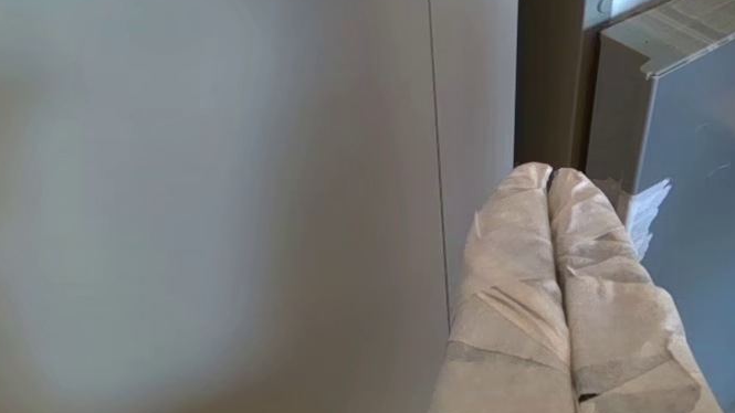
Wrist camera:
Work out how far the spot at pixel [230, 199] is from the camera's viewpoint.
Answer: Roughly 369 mm.
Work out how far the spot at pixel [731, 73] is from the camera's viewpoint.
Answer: Roughly 439 mm.
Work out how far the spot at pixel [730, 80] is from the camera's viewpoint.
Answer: Roughly 444 mm.
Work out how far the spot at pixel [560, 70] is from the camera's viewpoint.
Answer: Roughly 464 mm.
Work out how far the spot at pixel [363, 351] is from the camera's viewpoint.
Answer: Roughly 511 mm.
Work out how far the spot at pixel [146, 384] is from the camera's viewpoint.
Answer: Roughly 400 mm.
